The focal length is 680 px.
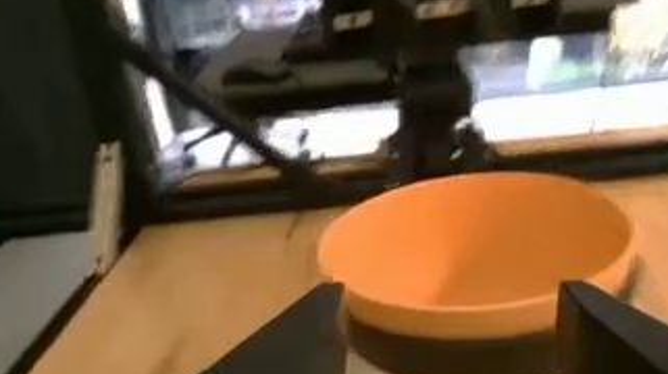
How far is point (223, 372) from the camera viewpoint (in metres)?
0.075

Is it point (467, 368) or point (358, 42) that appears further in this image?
point (358, 42)

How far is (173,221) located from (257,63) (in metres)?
0.450

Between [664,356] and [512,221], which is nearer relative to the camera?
[664,356]

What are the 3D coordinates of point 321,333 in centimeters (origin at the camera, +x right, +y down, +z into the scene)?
(-0.1, 1.9, 8.6)

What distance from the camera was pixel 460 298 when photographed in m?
0.379

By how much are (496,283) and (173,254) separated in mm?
476

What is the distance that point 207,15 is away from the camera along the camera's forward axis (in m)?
3.845

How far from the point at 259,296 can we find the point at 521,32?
33.9 centimetres

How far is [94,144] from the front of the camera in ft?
2.860

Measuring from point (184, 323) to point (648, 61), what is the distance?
3.315 m

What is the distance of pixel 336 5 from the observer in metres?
0.544

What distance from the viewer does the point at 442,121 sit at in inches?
29.90

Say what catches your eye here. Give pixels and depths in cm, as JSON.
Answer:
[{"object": "peach bowl", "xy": [477, 269], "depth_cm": 37.8}]

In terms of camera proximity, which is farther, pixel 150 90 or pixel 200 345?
pixel 150 90

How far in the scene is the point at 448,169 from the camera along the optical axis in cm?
77.7

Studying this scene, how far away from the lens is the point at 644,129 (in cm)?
86.7

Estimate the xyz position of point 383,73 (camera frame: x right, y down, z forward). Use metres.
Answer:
(0.088, -0.193, 1.157)
